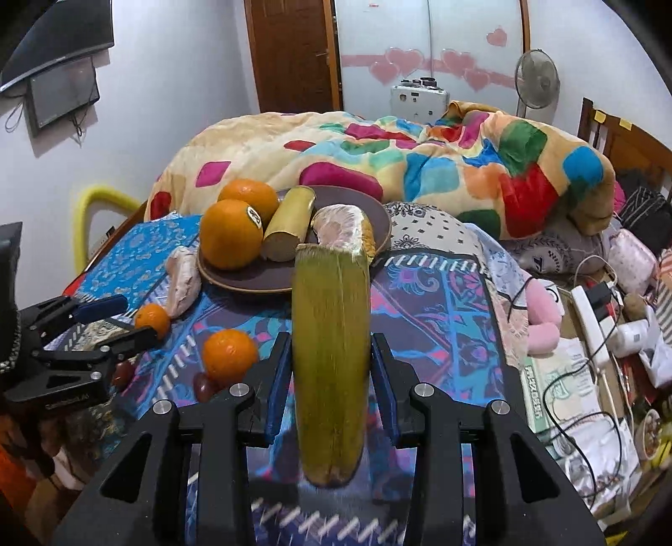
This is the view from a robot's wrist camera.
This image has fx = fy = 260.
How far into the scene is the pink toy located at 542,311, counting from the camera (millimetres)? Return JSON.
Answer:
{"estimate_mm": 336}
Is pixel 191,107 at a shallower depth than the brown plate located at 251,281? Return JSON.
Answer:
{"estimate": false}
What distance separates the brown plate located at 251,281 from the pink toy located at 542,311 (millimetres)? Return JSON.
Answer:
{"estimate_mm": 456}
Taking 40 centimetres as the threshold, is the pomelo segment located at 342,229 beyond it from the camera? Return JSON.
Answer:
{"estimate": false}
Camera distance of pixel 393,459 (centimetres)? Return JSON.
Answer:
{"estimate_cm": 11.2}
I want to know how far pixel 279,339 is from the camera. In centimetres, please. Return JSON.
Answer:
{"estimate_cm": 10.6}
